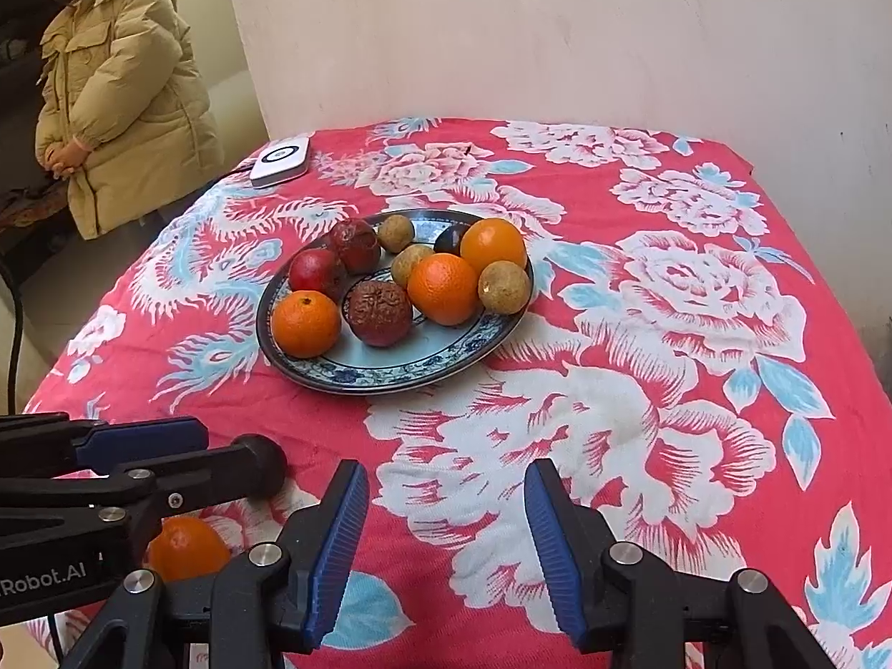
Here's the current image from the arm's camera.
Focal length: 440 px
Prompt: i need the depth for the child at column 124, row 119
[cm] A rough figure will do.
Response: 53 cm

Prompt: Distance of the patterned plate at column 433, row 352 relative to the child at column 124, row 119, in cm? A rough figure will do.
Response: 78 cm

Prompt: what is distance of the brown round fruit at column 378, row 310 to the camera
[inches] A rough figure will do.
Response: 8 in

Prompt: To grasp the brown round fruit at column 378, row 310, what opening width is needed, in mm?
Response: 30 mm

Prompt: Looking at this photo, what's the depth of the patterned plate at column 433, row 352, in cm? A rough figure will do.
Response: 20 cm

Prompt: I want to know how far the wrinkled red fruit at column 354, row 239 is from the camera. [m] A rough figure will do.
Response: 0.23 m

